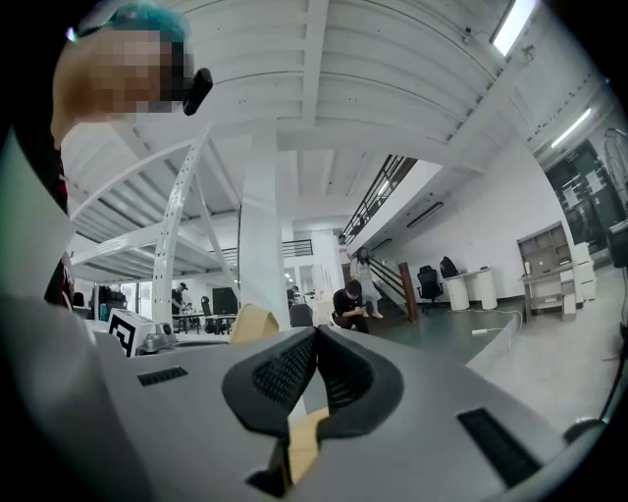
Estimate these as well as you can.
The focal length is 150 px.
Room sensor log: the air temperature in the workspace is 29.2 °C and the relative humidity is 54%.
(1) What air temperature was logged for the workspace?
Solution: The logged air temperature was 29.2 °C.
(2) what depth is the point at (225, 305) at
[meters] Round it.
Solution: I'd say 2.2 m.
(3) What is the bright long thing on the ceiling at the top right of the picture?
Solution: A ceiling light
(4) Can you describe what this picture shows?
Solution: It is a fisheye view from a gripper in a large white indoor workspace, with people, desks and chairs in the background and a person with a blurred face leaning in close.
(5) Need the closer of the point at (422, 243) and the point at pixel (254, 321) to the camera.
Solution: The point at pixel (254, 321) is nearer.
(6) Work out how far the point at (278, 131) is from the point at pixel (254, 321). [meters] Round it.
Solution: Close to 1.6 m.
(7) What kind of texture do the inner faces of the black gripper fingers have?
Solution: They have a mesh-like texture made up of many small holes or bumps.
